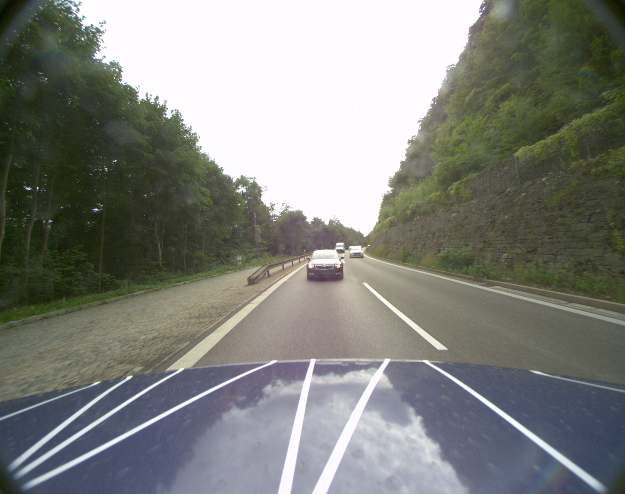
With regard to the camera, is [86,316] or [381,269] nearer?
[86,316]

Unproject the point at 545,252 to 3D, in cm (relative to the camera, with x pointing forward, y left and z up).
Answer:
(738, -778, -11)

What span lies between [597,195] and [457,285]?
180 inches

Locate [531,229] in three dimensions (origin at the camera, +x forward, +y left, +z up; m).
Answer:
(8.06, -8.01, 0.74)

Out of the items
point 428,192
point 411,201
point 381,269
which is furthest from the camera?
point 411,201

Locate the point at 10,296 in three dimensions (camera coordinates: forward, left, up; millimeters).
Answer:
(9034, 12466, -1916)

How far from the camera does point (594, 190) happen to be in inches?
251

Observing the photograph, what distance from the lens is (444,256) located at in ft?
40.1

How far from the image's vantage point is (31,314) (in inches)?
313

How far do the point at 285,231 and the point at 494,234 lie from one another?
171 feet

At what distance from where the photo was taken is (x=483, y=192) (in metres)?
12.1

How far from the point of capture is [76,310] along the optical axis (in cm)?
875

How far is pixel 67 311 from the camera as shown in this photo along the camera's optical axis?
854 cm

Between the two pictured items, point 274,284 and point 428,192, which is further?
point 428,192

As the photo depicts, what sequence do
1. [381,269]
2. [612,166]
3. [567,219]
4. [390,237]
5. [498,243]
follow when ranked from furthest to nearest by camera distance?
[390,237], [381,269], [498,243], [567,219], [612,166]

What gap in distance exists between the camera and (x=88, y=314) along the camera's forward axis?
8.16m

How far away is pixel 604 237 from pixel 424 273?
24.0 ft

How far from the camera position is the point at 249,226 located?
49856mm

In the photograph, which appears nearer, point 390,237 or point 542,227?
point 542,227

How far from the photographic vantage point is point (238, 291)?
9366mm

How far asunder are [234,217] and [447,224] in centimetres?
2408

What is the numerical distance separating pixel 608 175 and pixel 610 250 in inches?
86.3

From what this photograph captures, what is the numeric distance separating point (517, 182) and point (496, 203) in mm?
1104
